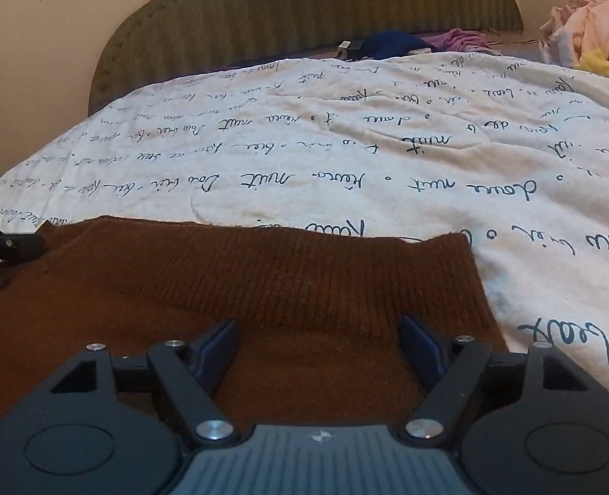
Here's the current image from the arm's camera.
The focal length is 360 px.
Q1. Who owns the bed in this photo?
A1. The photo can't show that.

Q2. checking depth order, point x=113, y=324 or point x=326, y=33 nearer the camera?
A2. Point x=113, y=324.

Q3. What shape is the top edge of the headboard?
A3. The top edge of the headboard is curved, sloping down in a rounded arc on the left.

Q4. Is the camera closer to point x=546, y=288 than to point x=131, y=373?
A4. Nope.

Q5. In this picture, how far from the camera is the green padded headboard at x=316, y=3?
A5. 41.3 in.

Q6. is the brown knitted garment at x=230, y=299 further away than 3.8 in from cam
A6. Yep.

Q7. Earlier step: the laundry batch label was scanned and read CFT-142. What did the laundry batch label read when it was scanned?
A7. The laundry batch label read CFT-142.

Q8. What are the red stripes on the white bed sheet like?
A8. It has dark handwriting-style lettering, not red stripes.

